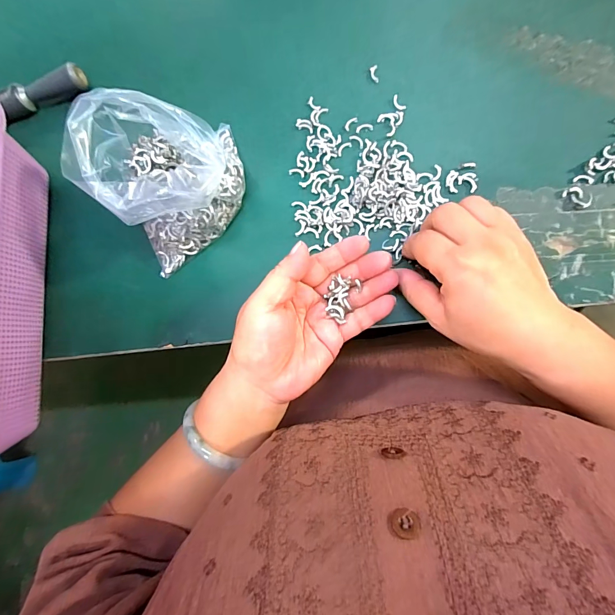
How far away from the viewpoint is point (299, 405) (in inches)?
13.34

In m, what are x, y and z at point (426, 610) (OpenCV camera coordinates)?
(0.050, 0.128, 0.150)

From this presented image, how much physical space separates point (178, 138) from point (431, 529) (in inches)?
11.56

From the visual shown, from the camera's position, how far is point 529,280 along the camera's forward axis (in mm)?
222

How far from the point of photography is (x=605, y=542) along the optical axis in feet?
0.482

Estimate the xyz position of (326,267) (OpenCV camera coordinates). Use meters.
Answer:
(0.014, -0.030, 0.266)

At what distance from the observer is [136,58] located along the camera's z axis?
0.343 meters

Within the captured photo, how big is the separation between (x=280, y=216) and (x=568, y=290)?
0.778ft

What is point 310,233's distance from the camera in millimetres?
303

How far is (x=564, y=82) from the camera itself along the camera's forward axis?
286 mm

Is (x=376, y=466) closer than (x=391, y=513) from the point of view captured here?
No

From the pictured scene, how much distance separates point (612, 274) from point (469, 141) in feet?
0.495

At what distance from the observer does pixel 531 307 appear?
21.8 centimetres

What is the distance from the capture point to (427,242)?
24.0cm

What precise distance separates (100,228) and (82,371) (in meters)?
0.921

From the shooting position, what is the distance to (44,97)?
34.3 cm

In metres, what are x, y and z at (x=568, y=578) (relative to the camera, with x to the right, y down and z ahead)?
(0.104, 0.108, 0.142)

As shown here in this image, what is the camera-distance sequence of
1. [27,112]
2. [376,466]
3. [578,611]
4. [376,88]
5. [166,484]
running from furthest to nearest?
[27,112] > [376,88] > [166,484] > [376,466] > [578,611]

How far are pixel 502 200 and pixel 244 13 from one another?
29.8 cm

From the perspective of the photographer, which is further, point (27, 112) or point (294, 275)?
point (27, 112)

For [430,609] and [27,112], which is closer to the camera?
[430,609]

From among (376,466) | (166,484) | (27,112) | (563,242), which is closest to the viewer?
(376,466)

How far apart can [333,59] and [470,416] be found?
0.313 metres
